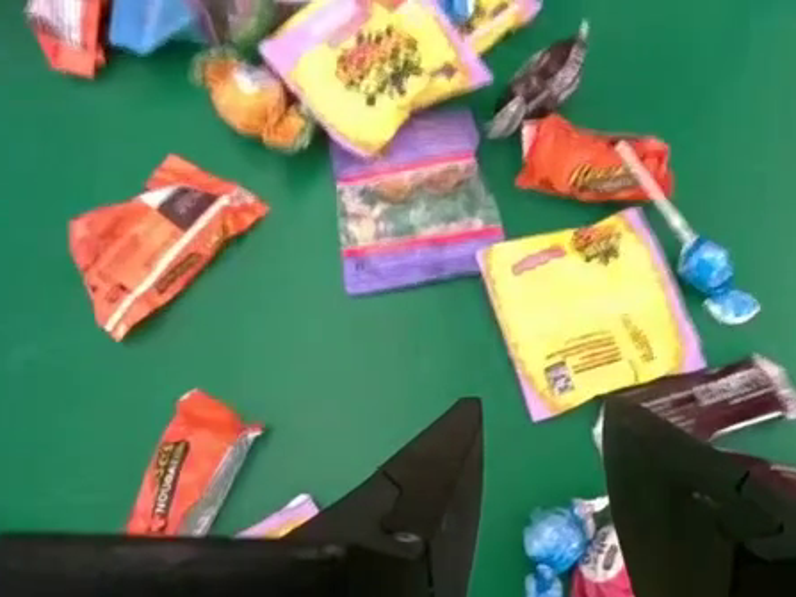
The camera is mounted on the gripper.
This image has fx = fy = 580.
* **object width the purple packet at column 414, row 212 (mm):** 69
* **direct distance the yellow packet at column 588, row 314–the purple packet at column 414, row 212 (mm):** 91
